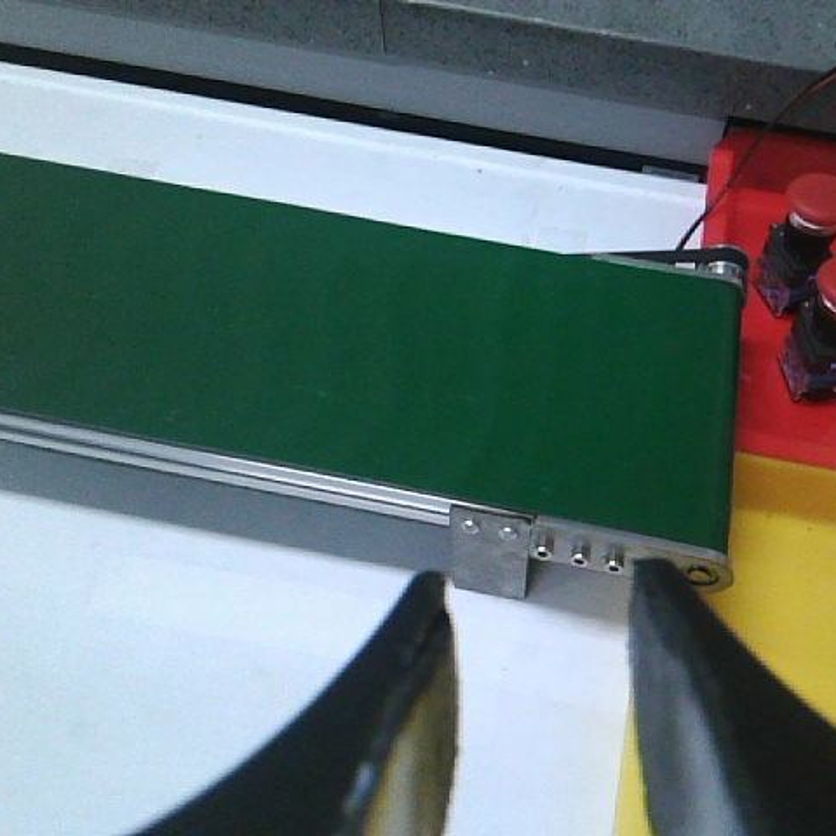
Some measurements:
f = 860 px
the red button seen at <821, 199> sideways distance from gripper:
right 14.5 cm
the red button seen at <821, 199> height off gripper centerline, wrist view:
up 1.0 cm
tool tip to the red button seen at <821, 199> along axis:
36.4 cm
